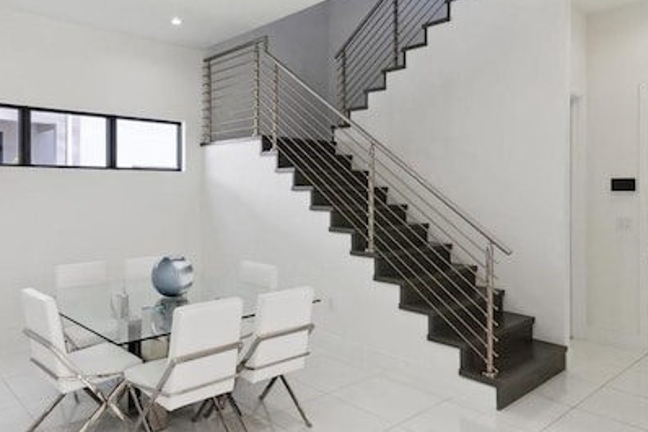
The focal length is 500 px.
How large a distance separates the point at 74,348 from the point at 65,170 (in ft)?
7.49

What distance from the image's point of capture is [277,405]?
345 cm

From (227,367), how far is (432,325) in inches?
74.8

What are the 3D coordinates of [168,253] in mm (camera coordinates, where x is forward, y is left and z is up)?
(5765, 1859, -445)

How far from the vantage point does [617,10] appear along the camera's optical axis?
16.5 feet

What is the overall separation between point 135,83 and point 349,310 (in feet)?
11.0

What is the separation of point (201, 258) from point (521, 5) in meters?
4.23

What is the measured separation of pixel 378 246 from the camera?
4733 millimetres

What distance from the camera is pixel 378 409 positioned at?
349 centimetres

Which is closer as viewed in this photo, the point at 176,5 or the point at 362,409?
the point at 362,409

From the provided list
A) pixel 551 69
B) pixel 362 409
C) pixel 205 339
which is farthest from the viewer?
pixel 551 69

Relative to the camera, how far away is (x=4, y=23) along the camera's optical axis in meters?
4.26

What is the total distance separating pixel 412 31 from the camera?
599 cm

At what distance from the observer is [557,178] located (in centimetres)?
443

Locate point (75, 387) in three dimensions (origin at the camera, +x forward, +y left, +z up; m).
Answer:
(2.63, 1.37, -0.95)

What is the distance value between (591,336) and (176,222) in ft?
14.6

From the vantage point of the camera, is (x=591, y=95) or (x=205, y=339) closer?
(x=205, y=339)

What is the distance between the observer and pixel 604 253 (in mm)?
5229

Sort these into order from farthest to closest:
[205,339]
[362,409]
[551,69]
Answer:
[551,69]
[362,409]
[205,339]

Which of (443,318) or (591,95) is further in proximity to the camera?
(591,95)

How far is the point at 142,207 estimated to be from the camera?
5.46 metres

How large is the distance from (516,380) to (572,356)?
1319mm

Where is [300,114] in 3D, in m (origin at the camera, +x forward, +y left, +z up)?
(6.95, 0.36, 1.41)
